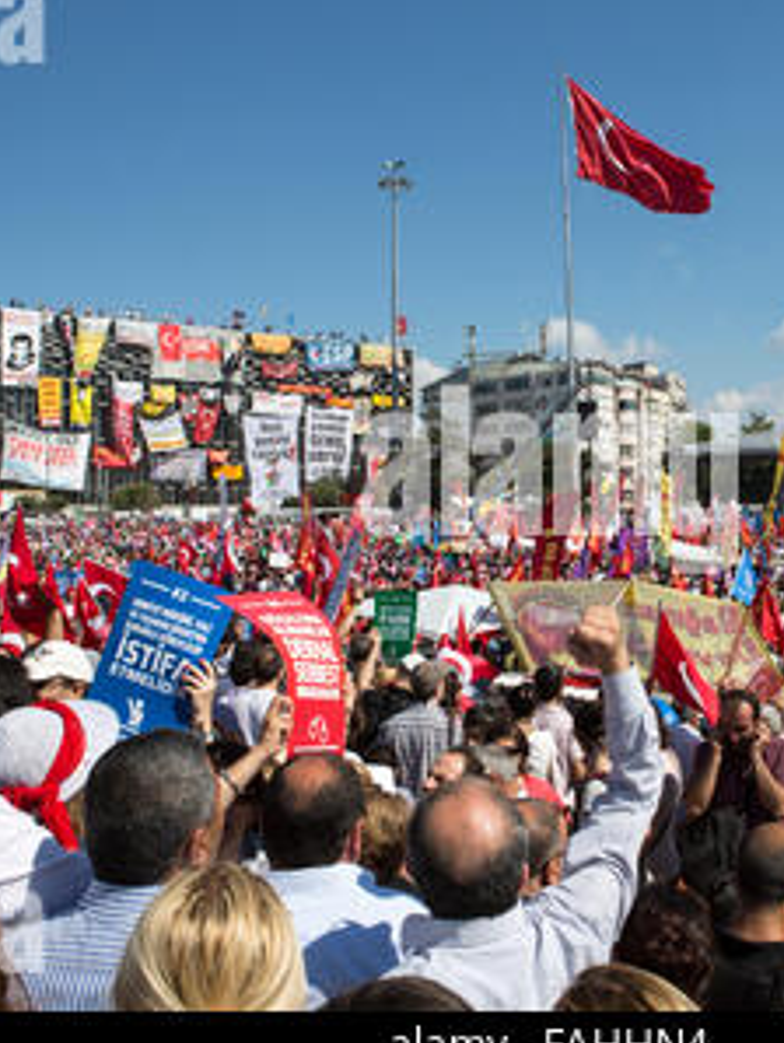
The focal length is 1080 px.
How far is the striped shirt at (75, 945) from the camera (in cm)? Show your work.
Endpoints: (30, 1005), (161, 886)
True size ≈ 39.2 cm
Apparent size = √((161 − 30)² + (1005 − 886)²) = 177 px
Distance from the camera = focal length × true size / apparent size = 1080 × 39.2 / 177 = 239.2 cm
